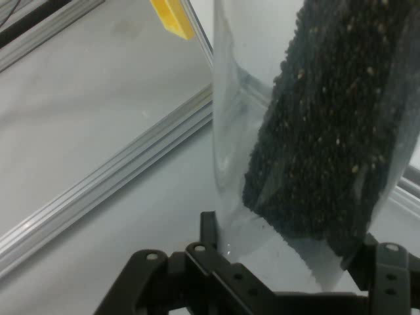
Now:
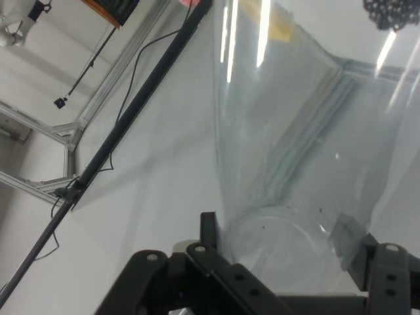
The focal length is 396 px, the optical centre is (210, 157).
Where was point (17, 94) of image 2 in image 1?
out of view
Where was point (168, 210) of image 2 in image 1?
[11, 173]
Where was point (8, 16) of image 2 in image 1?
out of view
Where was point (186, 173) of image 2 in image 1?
[43, 140]
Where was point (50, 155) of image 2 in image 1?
out of view
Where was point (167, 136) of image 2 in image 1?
[35, 98]
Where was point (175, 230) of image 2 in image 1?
[12, 195]
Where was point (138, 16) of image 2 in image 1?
out of view
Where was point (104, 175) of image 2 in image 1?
out of view
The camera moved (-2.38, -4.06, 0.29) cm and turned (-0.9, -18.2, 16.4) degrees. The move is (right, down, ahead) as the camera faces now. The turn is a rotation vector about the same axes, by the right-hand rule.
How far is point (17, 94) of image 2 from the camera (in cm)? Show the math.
In image 1: out of view, so can't triangulate
Depth by eye ≈ 366.8 cm
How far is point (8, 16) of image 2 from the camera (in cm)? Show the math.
In image 1: out of view, so can't triangulate
Depth by eye ≈ 260.0 cm
